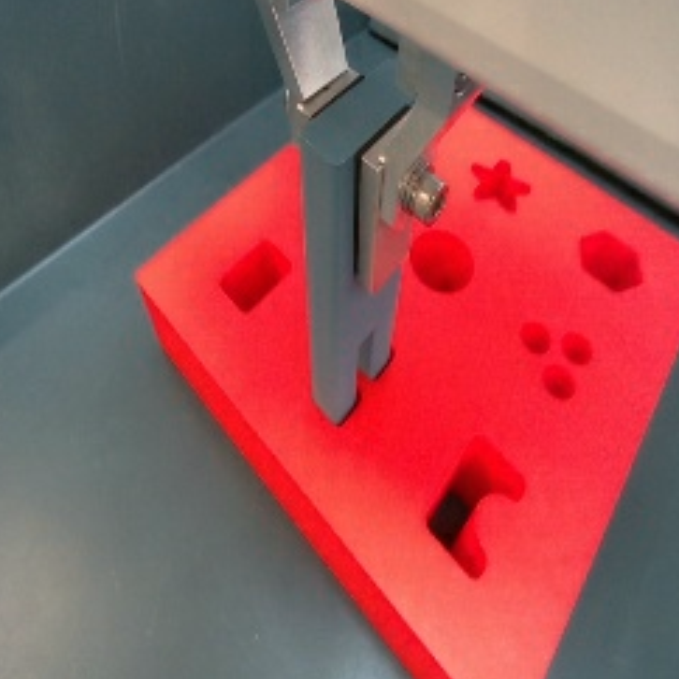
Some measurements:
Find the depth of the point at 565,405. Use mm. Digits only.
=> 205
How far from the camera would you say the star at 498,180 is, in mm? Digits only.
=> 288
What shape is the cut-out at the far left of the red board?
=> It is a rectangle with slightly rounded corners.
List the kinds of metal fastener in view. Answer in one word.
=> Bolt
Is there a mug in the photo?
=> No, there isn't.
